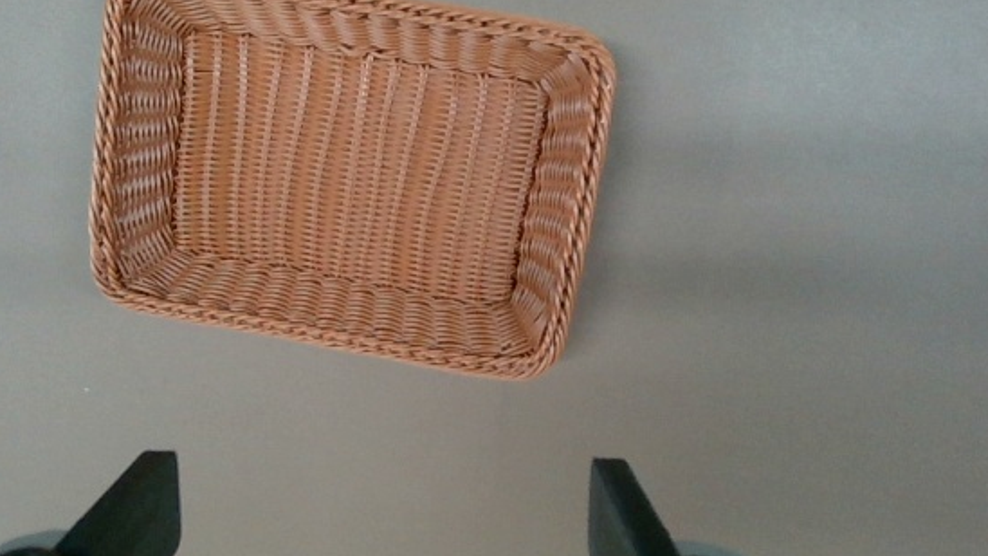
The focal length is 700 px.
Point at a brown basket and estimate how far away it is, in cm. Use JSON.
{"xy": [345, 168], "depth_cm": 53.7}
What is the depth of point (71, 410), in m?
0.589
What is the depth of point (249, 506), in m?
0.597
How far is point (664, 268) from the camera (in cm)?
54.2
